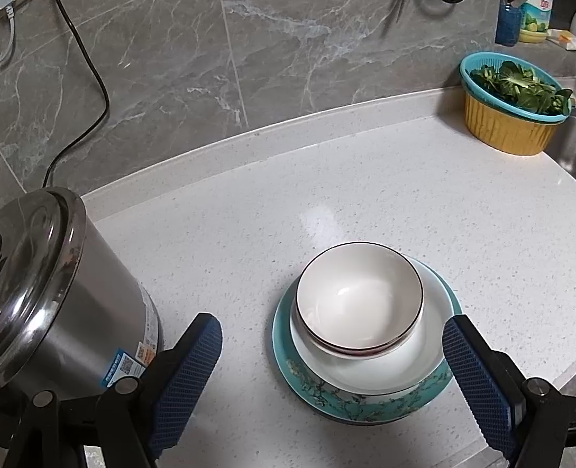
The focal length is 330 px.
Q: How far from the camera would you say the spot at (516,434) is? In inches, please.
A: 2.1 inches, roughly.
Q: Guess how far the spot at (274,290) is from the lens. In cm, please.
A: Depth: 43.8 centimeters.
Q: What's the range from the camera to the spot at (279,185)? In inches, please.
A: It's roughly 22.9 inches from the lens.
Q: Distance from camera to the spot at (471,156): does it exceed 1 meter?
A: No
